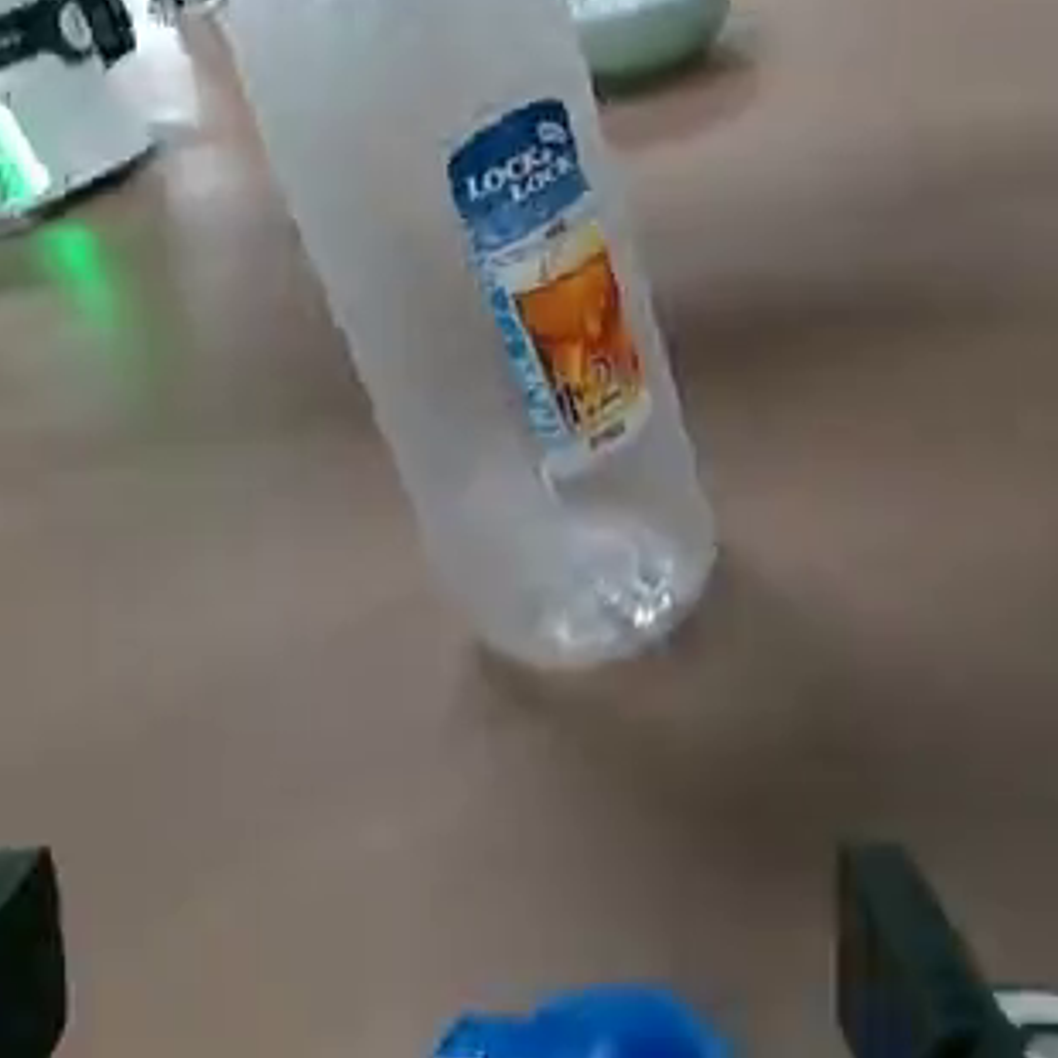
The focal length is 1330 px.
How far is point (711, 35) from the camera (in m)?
0.888
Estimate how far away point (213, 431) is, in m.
0.628
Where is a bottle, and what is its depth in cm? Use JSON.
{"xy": [397, 15], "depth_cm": 31.7}
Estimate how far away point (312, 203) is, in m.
0.352
